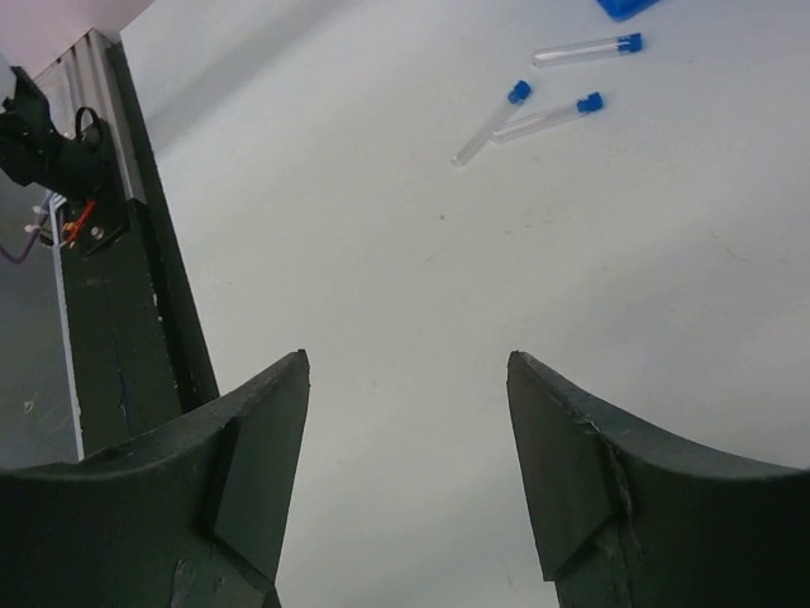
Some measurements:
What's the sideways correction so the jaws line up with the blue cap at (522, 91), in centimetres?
right 9 cm

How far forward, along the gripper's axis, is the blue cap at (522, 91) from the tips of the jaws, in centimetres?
around 31 cm

